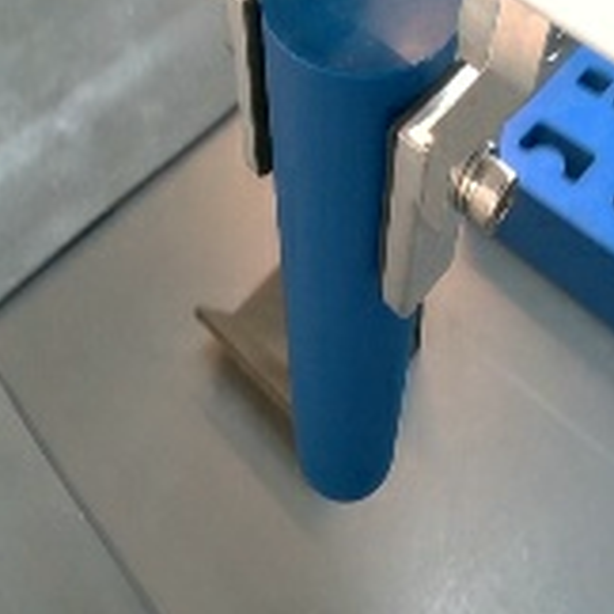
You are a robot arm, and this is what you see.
How far from the camera would you say the spot at pixel 286,502 is? Answer in centimetres.
Answer: 38.2 centimetres
Tell me how far into the scene the spot at pixel 331,377 sits, measured from the camera. Answer in centimetres.
Answer: 16.9 centimetres
Check whether the spot at pixel 5,28 lies at a greater depth than the spot at pixel 138,570. Return a boolean.
Answer: True
Is the spot at pixel 396,369 or is the spot at pixel 236,115 the farther one from the camera?
Answer: The spot at pixel 236,115
Report the depth value at the spot at pixel 532,483. Answer in centimetres.
Answer: 37.1 centimetres
Straight-line distance, the spot at pixel 236,115 to the spot at pixel 331,377? Answer in centimetres.
Answer: 45.2 centimetres
